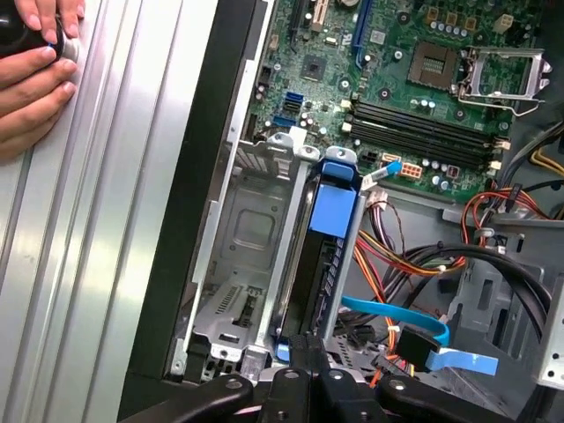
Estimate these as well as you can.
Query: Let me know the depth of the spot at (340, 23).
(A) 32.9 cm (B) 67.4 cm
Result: A
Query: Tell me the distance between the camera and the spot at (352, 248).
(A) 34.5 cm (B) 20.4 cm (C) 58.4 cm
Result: B
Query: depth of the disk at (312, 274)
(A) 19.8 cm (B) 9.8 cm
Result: A
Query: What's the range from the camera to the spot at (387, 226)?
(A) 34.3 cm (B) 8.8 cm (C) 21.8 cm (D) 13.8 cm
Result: A
